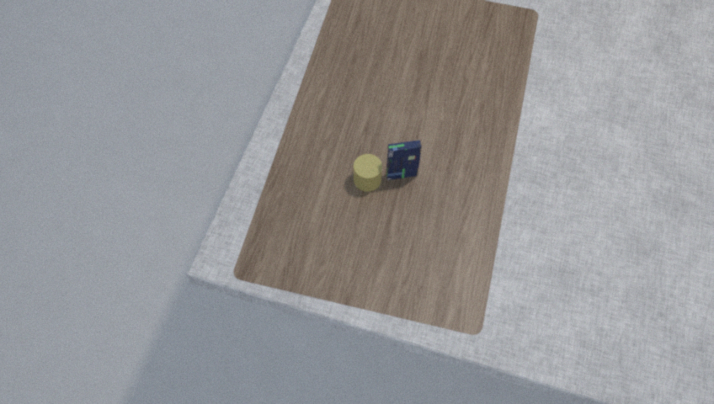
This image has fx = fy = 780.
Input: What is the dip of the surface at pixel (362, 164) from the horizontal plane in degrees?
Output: 0
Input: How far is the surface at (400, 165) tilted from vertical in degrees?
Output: 0
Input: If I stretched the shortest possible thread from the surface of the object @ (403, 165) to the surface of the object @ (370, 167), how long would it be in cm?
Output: 0.8
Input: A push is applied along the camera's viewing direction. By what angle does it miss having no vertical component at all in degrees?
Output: 60
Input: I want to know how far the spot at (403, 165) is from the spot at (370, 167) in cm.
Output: 4.4
